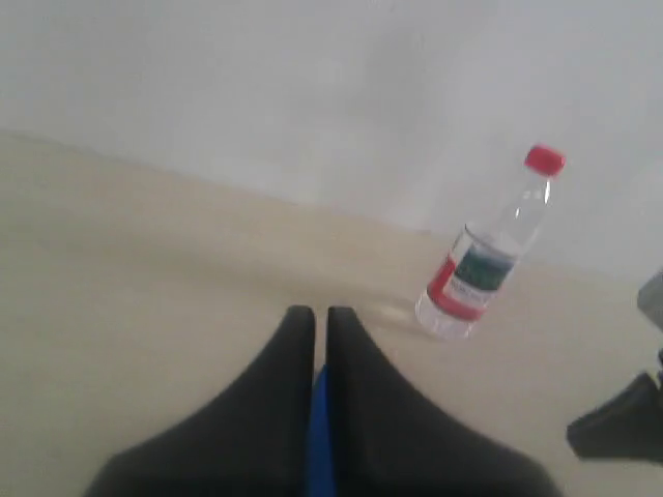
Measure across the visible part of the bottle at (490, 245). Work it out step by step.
Real span ≈ 22.1 cm
Edge pixels: (431, 331), (556, 151)
Span in pixels = √((556 − 431)² + (331 − 151)²) = 219 px
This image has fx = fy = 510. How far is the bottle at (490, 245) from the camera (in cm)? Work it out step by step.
Depth = focal length × real span / span in pixels = 510 × 22.1 / 219 = 51.5 cm
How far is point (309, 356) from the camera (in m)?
0.091
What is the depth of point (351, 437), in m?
0.063
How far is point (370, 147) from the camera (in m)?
0.653
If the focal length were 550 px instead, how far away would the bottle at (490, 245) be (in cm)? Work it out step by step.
Depth = focal length × real span / span in pixels = 550 × 22.1 / 219 = 55.5 cm
